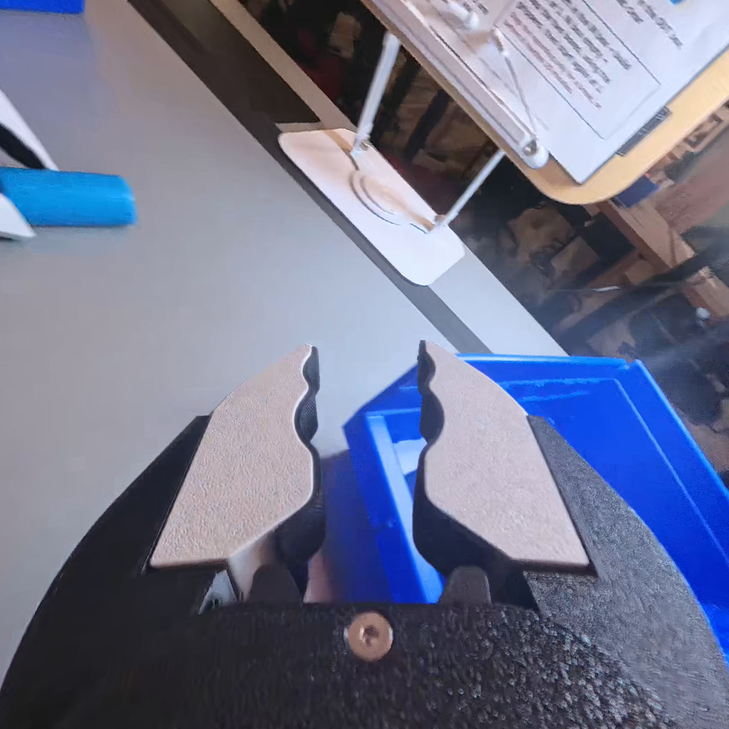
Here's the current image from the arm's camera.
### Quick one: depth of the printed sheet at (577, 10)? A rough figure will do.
28 centimetres.

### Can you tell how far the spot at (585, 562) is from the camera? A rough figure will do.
6 centimetres.

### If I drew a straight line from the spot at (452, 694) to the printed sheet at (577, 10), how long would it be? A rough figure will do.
41 centimetres.

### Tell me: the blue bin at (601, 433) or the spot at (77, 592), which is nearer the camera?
The spot at (77, 592).

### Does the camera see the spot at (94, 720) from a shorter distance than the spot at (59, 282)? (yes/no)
Yes.

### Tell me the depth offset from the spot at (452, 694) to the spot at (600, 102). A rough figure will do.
25 centimetres.

